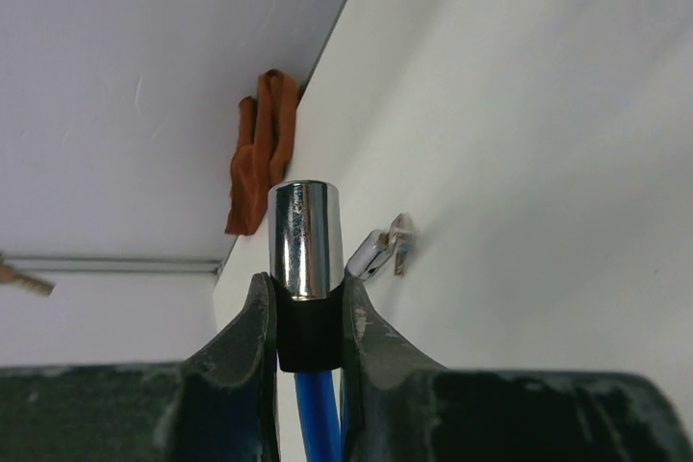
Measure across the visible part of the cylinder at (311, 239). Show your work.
Real size ≈ 2.3 cm
Edge pixels: (270, 242), (341, 238)
Size in pixels = √((341 - 270)² + (242 - 238)²) = 71 px
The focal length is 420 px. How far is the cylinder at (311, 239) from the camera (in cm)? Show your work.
Depth = focal length × real size / size in pixels = 420 × 2.3 / 71 = 13.6 cm
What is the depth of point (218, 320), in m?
0.723
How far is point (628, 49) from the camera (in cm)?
18.1
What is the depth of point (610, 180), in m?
0.184
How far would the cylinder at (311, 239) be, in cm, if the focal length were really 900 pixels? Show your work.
Depth = focal length × real size / size in pixels = 900 × 2.3 / 71 = 29.2 cm
